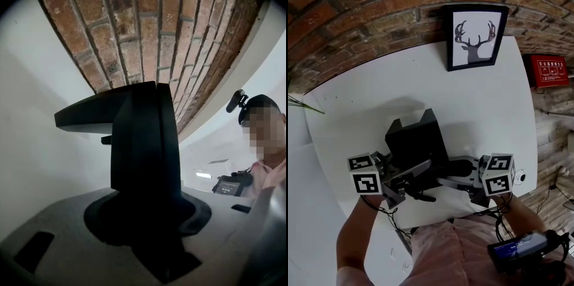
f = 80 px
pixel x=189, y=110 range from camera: 0.62 metres.
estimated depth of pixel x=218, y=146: 2.18 metres.
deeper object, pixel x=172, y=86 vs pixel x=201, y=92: Pixel x=201, y=92.
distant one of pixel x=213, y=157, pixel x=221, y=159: Pixel x=213, y=157.
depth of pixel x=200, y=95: 0.46 metres.
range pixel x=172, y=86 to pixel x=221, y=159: 3.16 metres.
